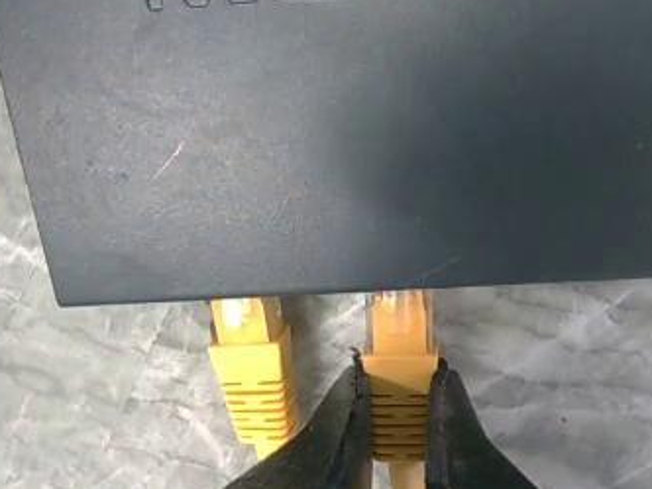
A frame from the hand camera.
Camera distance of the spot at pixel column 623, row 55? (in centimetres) 10.4 centimetres
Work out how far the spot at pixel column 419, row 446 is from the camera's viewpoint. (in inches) 3.9 inches
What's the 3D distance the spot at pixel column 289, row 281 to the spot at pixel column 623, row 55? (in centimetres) 5.9 centimetres
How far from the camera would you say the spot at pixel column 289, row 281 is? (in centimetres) 12.1 centimetres
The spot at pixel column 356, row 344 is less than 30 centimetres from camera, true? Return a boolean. true
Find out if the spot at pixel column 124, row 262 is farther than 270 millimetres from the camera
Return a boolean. false
